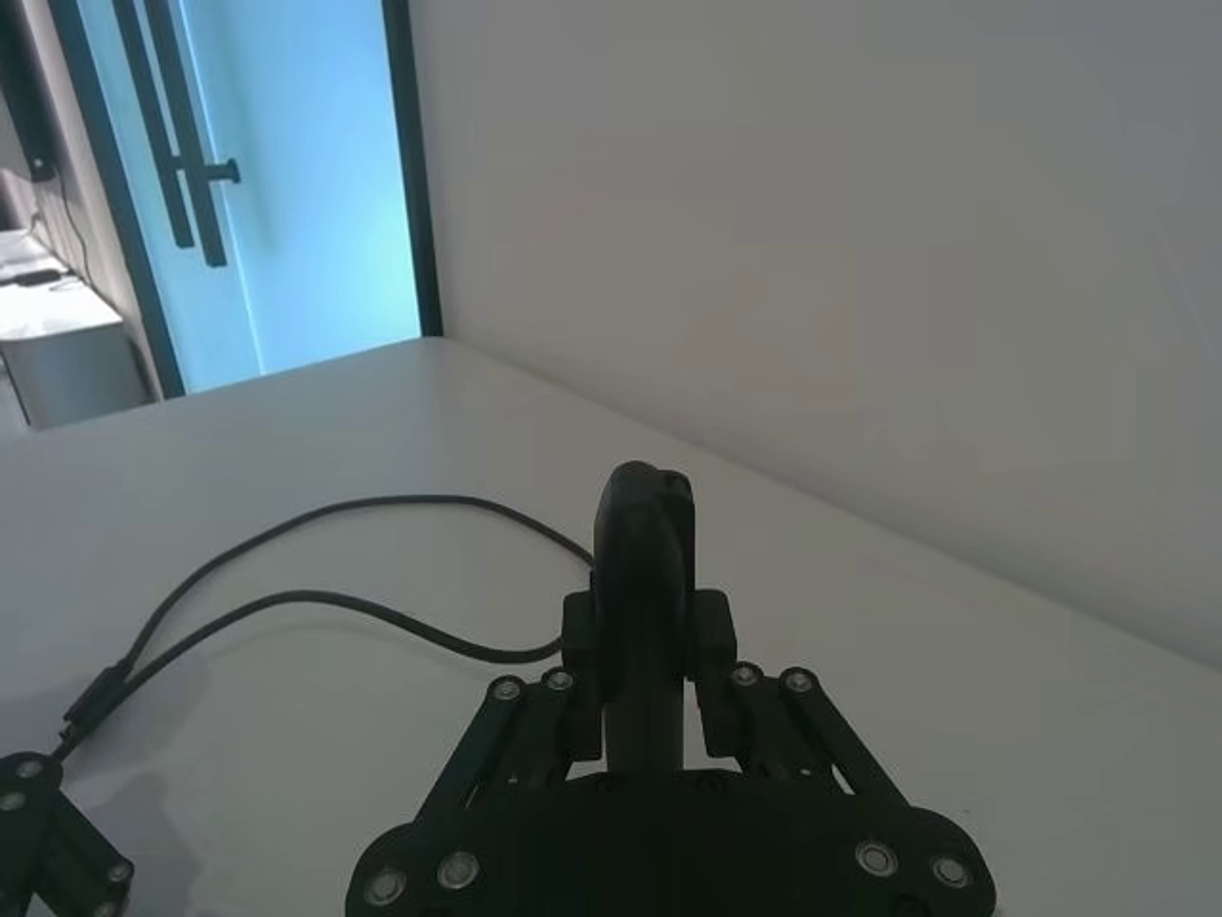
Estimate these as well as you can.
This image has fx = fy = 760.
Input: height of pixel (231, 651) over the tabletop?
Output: 0.0 in
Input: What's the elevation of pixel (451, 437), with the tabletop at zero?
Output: 0.0 in
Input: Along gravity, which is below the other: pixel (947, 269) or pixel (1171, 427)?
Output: Pixel (1171, 427)
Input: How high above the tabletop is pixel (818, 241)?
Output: 5.6 in
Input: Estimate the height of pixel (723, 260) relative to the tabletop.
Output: 4.7 in
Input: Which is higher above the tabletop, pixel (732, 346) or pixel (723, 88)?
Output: Pixel (723, 88)
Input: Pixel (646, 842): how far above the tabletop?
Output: 5.7 in
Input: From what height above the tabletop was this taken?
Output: 8.9 in
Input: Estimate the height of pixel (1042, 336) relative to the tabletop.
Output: 4.6 in
